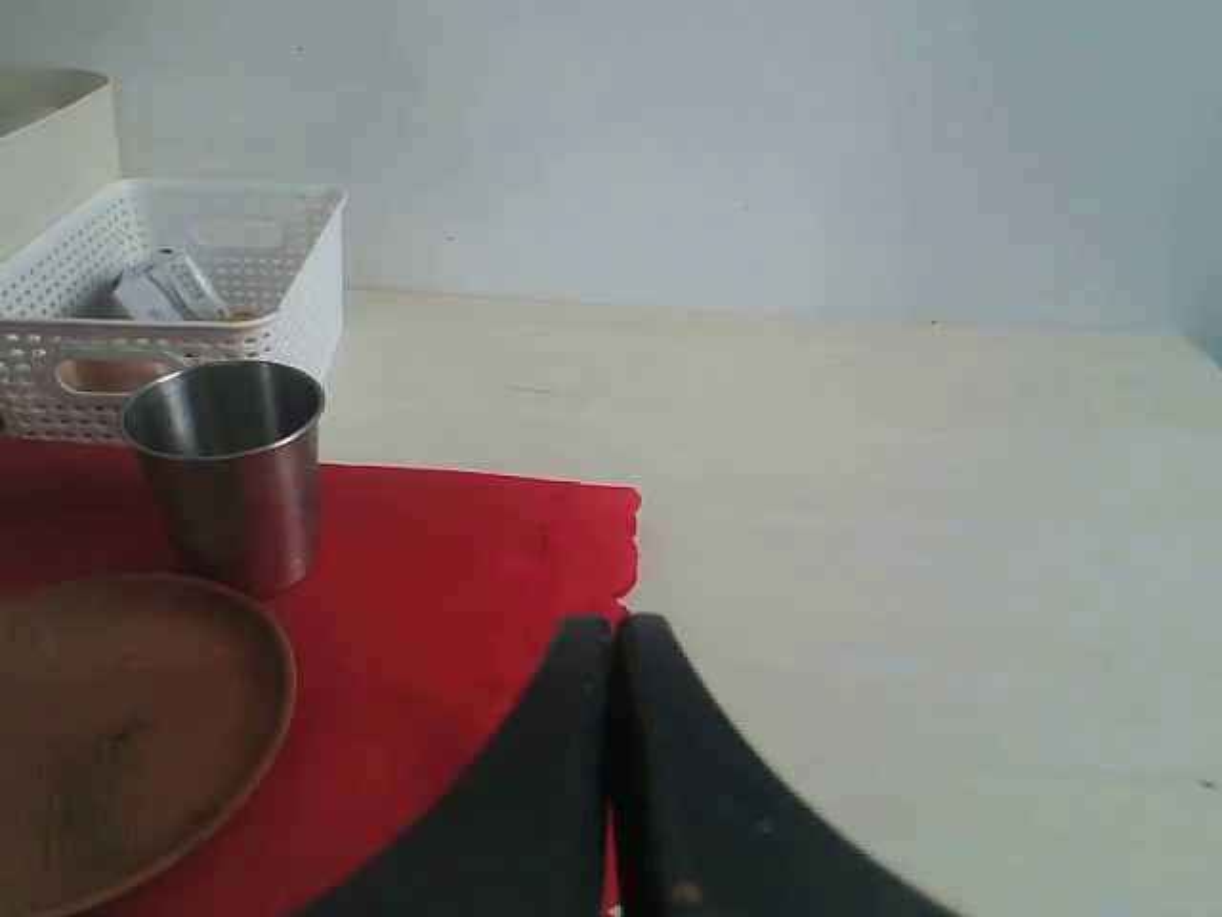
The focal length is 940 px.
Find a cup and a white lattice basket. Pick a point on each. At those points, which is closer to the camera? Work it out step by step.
Cup: pixel (222, 434), depth ~ 41.7 cm
White lattice basket: pixel (264, 239), depth ~ 62.5 cm
Depths: 41.7 < 62.5
Closer: cup
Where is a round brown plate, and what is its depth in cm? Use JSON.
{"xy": [149, 686], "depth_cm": 34.7}
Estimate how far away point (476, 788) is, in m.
0.078
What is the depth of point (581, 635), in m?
0.108
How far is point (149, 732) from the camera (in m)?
0.330
